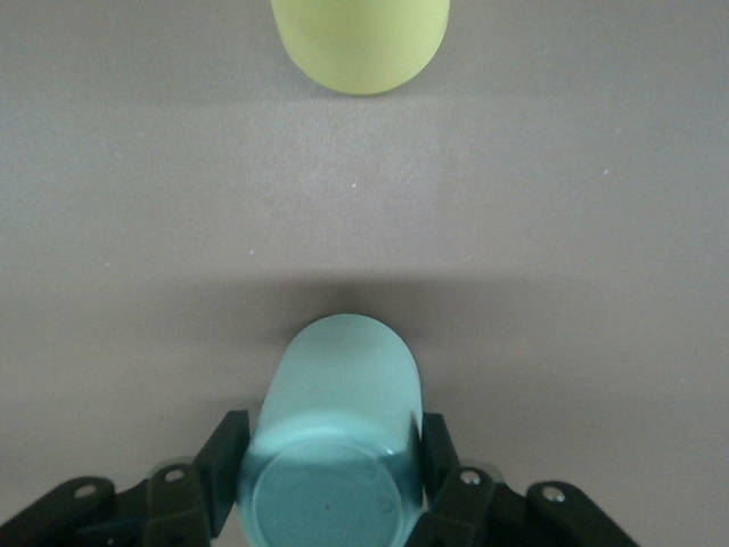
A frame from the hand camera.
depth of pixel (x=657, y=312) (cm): 20.2
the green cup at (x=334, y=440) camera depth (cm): 12.6
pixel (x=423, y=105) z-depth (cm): 19.5
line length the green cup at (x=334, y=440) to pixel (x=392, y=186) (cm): 11.6
